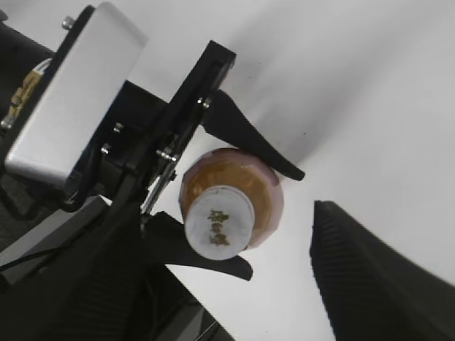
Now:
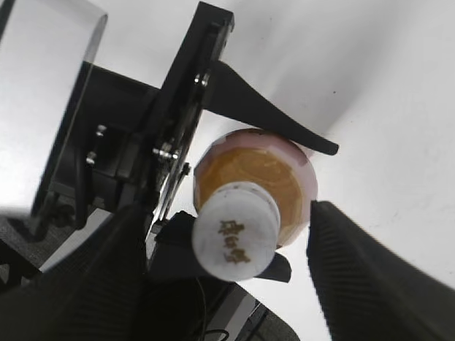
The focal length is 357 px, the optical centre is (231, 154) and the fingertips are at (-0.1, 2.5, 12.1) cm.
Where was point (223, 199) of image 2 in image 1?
[214, 194]
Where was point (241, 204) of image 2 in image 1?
[229, 200]
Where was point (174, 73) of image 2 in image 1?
[182, 93]
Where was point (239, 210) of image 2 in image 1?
[226, 204]
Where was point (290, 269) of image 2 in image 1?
[251, 270]
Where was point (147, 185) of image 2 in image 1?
[142, 181]
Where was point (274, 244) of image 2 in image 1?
[248, 236]
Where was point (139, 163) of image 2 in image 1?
[143, 160]
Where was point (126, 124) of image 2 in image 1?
[140, 126]
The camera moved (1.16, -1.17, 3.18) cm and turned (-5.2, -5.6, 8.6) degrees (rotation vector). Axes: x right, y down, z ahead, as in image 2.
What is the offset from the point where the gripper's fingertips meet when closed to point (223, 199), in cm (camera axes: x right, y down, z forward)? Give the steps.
Match in image 1: (214, 194)
Lens distortion: small
Corrected for the turn = (214, 194) rotated by (5.2, 5.6, -8.6) degrees = (253, 161)
Shift in y = 161 - 199 = -38 px
Pixels from centre = 161 - 154 = 7 px
Depth = (focal length * move down - pixels from centre * move ahead) / shift = (357 * (-1.17) - 7 * 3.18) / (-38) = (-417.69 - 22.26) / (-38) = -439.95 / (-38) = 11.6 cm
Right of the camera = (x - centre x) * depth / focal length = (223 - 231) * 11.6 / 357 = -0.3 cm
Down from the camera = (y - centre y) * depth / focal length = (199 - 154) * 11.6 / 357 = 1.5 cm
Offset = (right, down, depth) - fingertips = (-0.3, 1.5, 11.6) - (-0.1, 2.5, 12.1) = (-0.2, -1.0, -0.5) cm
Between the fingers? maybe
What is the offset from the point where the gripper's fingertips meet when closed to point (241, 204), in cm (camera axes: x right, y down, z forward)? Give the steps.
Match in image 1: (229, 200)
Lens distortion: small
Corrected for the turn = (229, 200) rotated by (5.2, 5.6, -8.6) degrees = (268, 165)
Shift in y = 165 - 204 = -39 px
Pixels from centre = 165 - 154 = 11 px
Depth = (focal length * move down - pixels from centre * move ahead) / shift = (357 * (-1.17) - 11 * 3.18) / (-39) = (-417.69 - 34.98) / (-39) = -452.67 / (-39) = 11.6 cm
Right of the camera = (x - centre x) * depth / focal length = (241 - 231) * 11.6 / 357 = 0.3 cm
Down from the camera = (y - centre y) * depth / focal length = (204 - 154) * 11.6 / 357 = 1.6 cm
Offset = (right, down, depth) - fingertips = (0.3, 1.6, 11.6) - (-0.1, 2.5, 12.1) = (0.4, -0.9, -0.5) cm
Between the fingers? maybe
